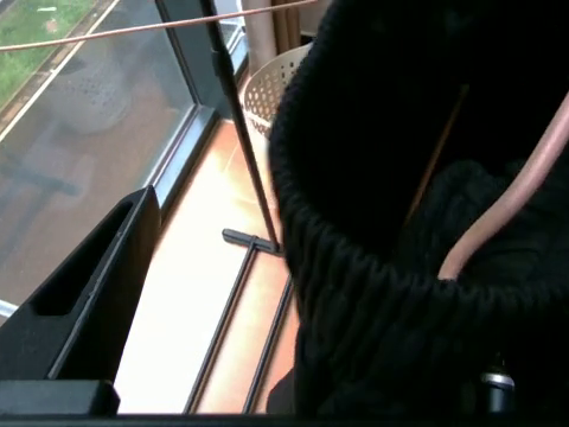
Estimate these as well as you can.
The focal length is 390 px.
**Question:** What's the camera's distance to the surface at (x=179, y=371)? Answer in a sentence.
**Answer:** Seen from the camera, the surface at (x=179, y=371) lies at a depth of 1.21 meters.

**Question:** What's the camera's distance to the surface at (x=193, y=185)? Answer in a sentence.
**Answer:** Seen from the camera, the surface at (x=193, y=185) lies at a depth of 1.56 meters.

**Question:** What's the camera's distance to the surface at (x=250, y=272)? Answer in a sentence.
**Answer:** Seen from the camera, the surface at (x=250, y=272) lies at a depth of 1.36 meters.

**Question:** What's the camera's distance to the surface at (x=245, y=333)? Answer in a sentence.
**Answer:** Seen from the camera, the surface at (x=245, y=333) lies at a depth of 1.25 meters.

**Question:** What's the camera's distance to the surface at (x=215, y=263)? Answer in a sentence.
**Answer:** Seen from the camera, the surface at (x=215, y=263) lies at a depth of 1.38 meters.

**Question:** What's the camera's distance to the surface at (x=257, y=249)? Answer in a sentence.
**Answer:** Seen from the camera, the surface at (x=257, y=249) lies at a depth of 1.39 meters.

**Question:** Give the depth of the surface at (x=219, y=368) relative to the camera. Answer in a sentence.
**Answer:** The camera sees the surface at (x=219, y=368) at a depth of 1.20 meters.

